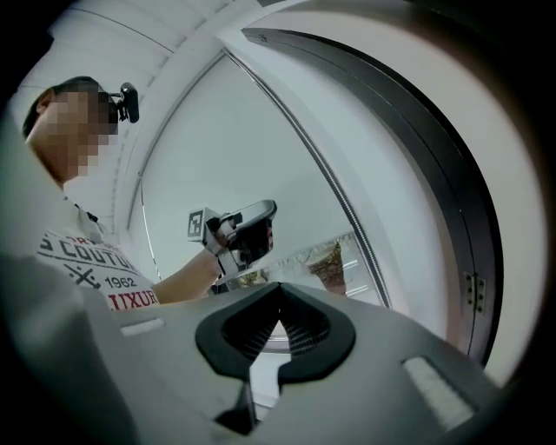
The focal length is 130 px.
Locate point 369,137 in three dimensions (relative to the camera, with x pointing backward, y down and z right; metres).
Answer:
(-0.188, -0.148, 0.158)

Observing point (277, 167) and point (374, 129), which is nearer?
point (374, 129)

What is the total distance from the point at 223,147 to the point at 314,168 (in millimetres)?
455

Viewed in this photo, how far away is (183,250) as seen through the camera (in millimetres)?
736

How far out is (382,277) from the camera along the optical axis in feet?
1.30

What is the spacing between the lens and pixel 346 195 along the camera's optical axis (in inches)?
15.74

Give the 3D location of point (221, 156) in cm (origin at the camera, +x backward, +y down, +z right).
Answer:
(-57.0, -31.1, -29.7)

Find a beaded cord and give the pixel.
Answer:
[359,229]

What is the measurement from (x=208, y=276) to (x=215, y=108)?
0.90 metres

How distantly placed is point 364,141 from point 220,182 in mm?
583

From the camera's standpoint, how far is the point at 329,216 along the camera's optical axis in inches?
16.20

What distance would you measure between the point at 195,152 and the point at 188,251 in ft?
2.00

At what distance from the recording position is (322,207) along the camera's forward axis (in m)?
0.42

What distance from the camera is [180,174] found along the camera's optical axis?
0.72 meters

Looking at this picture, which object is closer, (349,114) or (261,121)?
(349,114)

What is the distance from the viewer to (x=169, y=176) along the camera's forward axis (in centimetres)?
78.7

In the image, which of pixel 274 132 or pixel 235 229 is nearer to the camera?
pixel 235 229

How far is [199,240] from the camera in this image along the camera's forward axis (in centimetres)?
20.9
